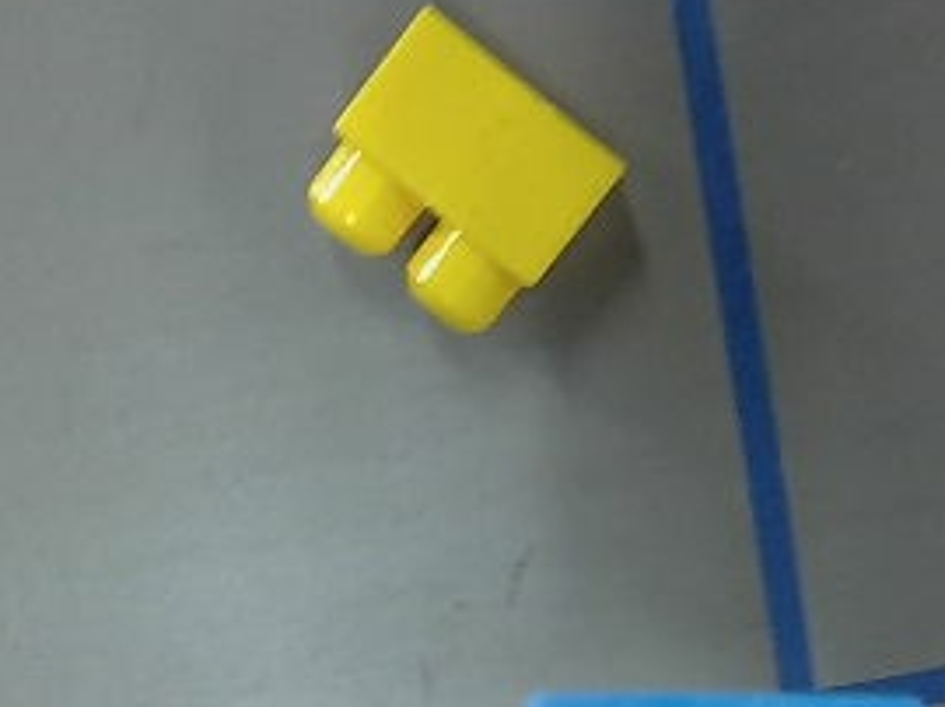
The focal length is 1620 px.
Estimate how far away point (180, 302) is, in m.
0.439
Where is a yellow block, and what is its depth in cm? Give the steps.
Location: (442, 131)
Edge pixels: (355, 98), (554, 257)
Size in pixels = sqrt((554 - 355)^2 + (257 - 98)^2) = 255 px
Real size ≈ 6.4 cm
Depth = focal length * real size / size in pixels = 1620 * 6.4 / 255 = 40.7 cm
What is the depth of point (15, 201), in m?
0.435
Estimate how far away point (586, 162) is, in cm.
41.2
